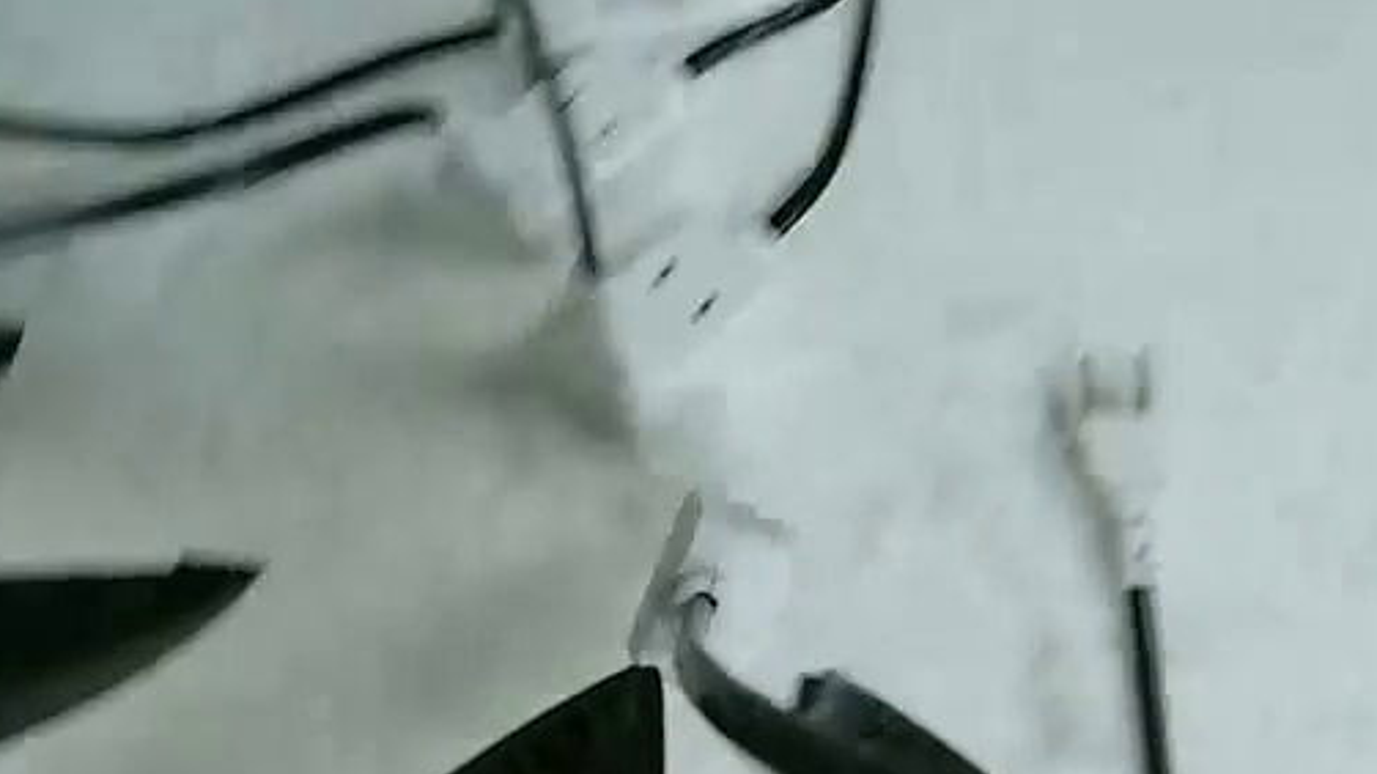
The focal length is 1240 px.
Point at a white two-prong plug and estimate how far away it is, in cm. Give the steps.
Pixel: (1101, 396)
Endpoints: (1102, 356), (1115, 556)
Size in the image = √((1115 - 1102)² + (556 - 356)²) = 200 px
Actual size ≈ 4.6 cm
Distance from the camera = focal length · actual size / size in the image = 1240 · 4.6 / 200 = 28.5 cm
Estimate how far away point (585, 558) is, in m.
0.27
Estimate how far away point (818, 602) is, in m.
0.27
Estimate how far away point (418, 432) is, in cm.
28.0
